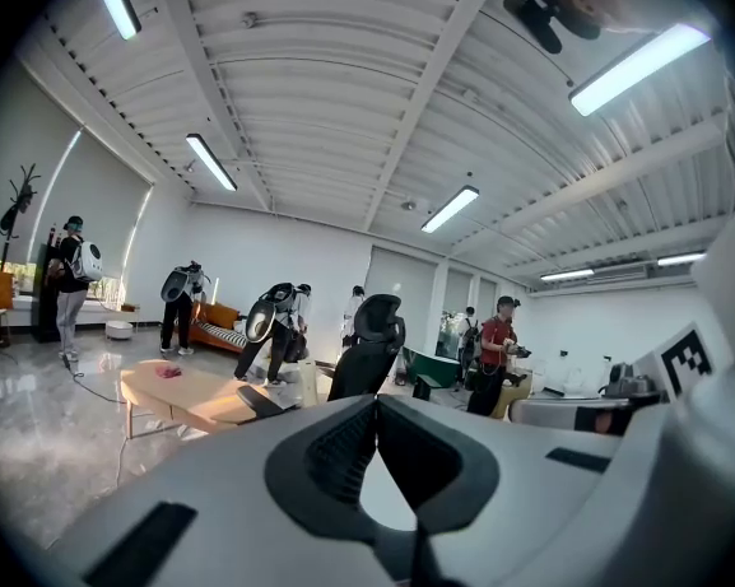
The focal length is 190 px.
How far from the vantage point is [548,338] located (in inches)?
145.53

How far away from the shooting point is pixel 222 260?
3.26 m

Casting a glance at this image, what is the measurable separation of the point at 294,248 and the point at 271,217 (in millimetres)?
844

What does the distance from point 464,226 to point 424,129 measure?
6.327 ft

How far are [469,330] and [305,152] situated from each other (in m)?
4.24

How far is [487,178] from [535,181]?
0.58 metres

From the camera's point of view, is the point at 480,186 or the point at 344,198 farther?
the point at 344,198

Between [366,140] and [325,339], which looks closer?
[366,140]

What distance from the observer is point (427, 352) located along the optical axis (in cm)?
394.4

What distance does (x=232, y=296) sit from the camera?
3271 millimetres

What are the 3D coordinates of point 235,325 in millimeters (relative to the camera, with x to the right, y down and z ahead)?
(-2252, 521, 2897)

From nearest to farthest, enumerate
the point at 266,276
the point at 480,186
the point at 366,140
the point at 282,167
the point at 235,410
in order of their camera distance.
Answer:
the point at 235,410, the point at 366,140, the point at 480,186, the point at 282,167, the point at 266,276

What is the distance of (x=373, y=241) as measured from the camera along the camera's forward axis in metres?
3.89

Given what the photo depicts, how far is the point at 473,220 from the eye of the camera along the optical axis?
99.20 inches

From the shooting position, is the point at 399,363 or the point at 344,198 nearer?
the point at 344,198

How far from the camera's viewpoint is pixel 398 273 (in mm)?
4005

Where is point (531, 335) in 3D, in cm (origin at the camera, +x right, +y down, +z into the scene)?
(443.1, 110.6, 412.0)

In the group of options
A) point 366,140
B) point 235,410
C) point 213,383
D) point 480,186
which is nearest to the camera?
point 235,410

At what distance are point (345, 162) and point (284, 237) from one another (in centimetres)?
199.9

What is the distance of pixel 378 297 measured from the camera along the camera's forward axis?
0.70m

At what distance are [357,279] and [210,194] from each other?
3.54 meters

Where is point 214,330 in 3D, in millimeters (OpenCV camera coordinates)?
(-2467, 570, 2625)

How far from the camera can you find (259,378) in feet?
7.27
